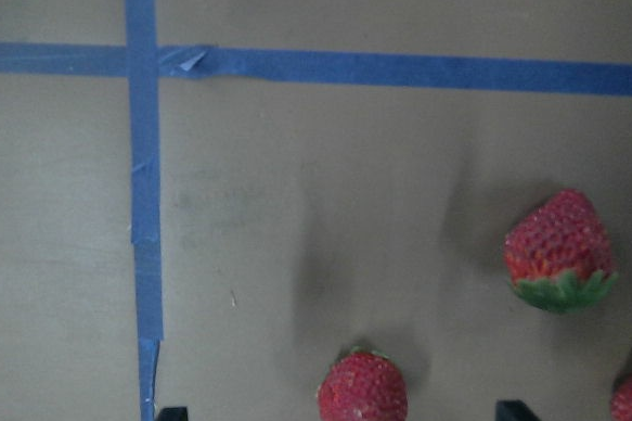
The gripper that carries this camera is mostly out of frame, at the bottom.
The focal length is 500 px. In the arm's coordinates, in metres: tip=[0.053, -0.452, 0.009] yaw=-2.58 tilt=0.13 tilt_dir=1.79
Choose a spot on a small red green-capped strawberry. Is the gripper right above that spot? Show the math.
Small red green-capped strawberry: at (628, 405)
Going straight down, the gripper lands at: (338, 398)
Error right in the image: about 0.099 m
Error up in the image: about -0.006 m
Image right, in the arm's axes = (cos(yaw), sin(yaw)) = (cos(-2.58), sin(-2.58)) = (-0.846, -0.533)
Image up, in the arm's axes = (-sin(yaw), cos(yaw)) = (0.533, -0.846)
Move = error right * image right + error up * image up = 0.099 * (-0.846, -0.533) + (-0.006) * (0.533, -0.846) = (-0.087, -0.048) m
Goal = tip + move = (0.053, -0.452) + (-0.087, -0.048) = (-0.034, -0.500) m
Length of the move = sqrt((-0.087)^2 + (-0.048)^2) = 0.099 m
Lined up (within 0.02 m)? 0.099 >= 0.02, so no
